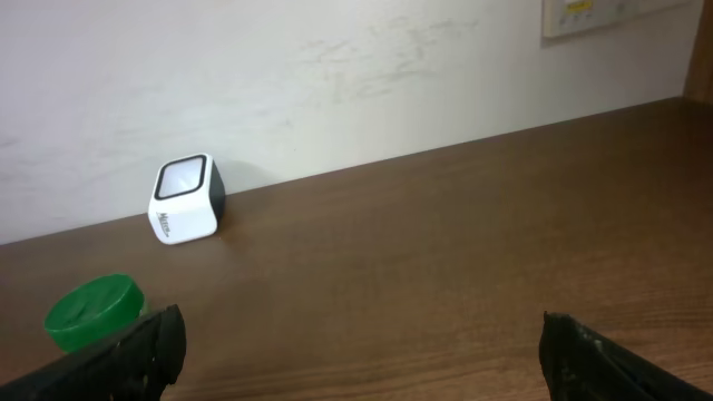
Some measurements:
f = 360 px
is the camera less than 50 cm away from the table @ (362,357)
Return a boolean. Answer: true
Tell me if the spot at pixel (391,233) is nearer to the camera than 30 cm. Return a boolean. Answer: false
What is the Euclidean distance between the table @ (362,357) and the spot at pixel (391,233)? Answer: approx. 17.3 cm
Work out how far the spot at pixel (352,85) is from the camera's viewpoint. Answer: approx. 57.7 cm
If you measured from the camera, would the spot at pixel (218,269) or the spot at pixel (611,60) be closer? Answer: the spot at pixel (218,269)
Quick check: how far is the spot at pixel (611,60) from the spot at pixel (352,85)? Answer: approx. 42.2 cm
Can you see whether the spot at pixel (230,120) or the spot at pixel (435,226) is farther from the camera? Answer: the spot at pixel (230,120)
